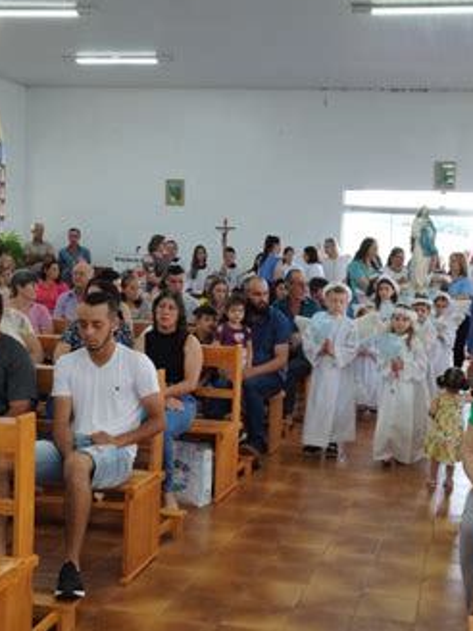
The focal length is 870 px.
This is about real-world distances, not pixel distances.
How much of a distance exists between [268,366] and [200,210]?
928cm

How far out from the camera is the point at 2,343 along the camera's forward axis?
4.10 meters

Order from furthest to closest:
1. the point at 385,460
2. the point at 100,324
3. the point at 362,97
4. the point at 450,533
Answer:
the point at 362,97, the point at 385,460, the point at 450,533, the point at 100,324

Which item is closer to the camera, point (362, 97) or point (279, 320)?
point (279, 320)

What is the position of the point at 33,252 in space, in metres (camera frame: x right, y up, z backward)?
(-3.05, 0.94, -13.44)

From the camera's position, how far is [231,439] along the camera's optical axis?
18.3 ft

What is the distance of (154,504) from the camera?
170 inches

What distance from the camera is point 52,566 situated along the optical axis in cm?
421

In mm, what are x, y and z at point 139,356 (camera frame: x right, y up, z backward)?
(-469, -202, -4275)

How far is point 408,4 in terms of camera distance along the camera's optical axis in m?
9.45

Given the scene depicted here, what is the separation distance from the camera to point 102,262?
1635 cm

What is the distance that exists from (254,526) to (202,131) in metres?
11.5

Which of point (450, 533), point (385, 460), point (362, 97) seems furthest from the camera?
point (362, 97)

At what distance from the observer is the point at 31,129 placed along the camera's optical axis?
1647 centimetres

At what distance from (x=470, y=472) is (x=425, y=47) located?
9266 millimetres

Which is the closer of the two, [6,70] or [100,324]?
[100,324]

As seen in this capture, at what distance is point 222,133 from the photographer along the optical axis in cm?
1544

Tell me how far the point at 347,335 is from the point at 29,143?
11171 millimetres

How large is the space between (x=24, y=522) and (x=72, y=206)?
44.1ft

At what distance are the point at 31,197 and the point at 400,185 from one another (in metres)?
6.84

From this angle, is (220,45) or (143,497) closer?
(143,497)

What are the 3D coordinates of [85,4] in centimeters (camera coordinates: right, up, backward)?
(-176, 364, -1042)

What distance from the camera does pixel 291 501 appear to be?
5473 millimetres
